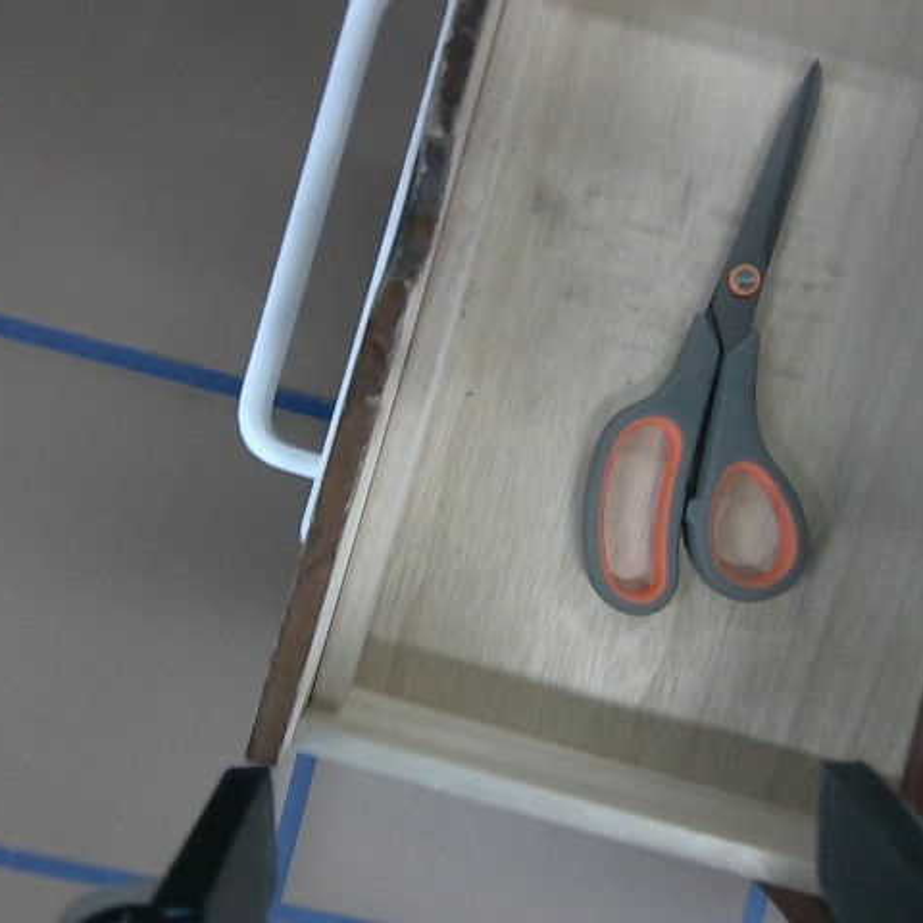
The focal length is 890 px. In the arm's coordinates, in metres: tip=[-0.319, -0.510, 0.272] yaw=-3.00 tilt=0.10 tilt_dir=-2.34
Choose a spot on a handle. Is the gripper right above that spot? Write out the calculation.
Handle: pixel (647, 443)
Going straight down, the gripper lands at: (471, 610)
Error right in the picture ≈ 0.061 m
Error up in the picture ≈ 0.058 m
Picture right, in the arm's axes = (cos(yaw), sin(yaw)) = (cos(-3.00), sin(-3.00)) = (-0.990, -0.141)
Picture up, in the arm's axes = (-sin(yaw), cos(yaw)) = (0.141, -0.990)
Move = error right * picture right + error up * picture up = 0.061 * (-0.990, -0.141) + 0.058 * (0.141, -0.990) = (-0.052, -0.066) m
Goal = tip + move = (-0.319, -0.510) + (-0.052, -0.066) = (-0.371, -0.576) m
Length of the move = sqrt((-0.052)^2 + (-0.066)^2) = 0.084 m
Lined up (within 0.02 m)? 0.084 >= 0.02, so no
